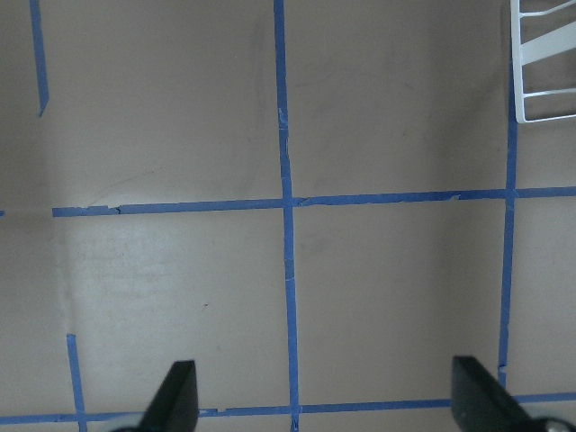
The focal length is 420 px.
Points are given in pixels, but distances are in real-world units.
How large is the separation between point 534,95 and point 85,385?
22.82 inches

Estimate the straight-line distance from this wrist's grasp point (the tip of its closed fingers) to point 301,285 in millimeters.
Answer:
301

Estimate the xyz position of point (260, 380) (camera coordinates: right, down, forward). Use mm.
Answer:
(-33, 187, 476)

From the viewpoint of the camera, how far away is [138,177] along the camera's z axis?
1.448 feet

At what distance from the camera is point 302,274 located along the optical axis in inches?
18.03

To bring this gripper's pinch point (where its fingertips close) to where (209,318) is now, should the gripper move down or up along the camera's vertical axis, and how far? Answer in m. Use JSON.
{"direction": "down", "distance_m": 0.056}

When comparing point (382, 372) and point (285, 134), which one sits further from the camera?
point (382, 372)

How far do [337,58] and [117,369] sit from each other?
416mm

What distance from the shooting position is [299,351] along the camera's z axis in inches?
18.55

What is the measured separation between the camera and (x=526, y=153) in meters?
0.441

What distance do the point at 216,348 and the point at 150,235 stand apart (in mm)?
146

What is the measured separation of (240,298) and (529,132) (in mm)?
354

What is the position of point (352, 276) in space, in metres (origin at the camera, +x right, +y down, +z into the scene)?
(0.068, 0.067, 0.459)

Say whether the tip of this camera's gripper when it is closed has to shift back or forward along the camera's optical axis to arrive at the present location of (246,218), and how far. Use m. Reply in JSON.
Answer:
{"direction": "forward", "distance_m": 0.288}

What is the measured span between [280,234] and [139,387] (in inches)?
9.44

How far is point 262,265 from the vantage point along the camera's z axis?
456mm

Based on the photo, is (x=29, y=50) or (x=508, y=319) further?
(x=508, y=319)

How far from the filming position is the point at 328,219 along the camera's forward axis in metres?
0.449

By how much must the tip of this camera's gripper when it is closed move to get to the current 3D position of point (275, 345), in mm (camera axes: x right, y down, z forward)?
(-27, 87, 310)

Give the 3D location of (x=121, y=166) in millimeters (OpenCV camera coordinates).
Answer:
(-177, -52, 439)

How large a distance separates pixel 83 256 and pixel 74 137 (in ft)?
0.415

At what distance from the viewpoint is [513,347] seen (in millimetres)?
473

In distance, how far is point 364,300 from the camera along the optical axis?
1.519ft

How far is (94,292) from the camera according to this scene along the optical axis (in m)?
0.459

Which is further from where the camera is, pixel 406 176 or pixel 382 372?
pixel 382 372
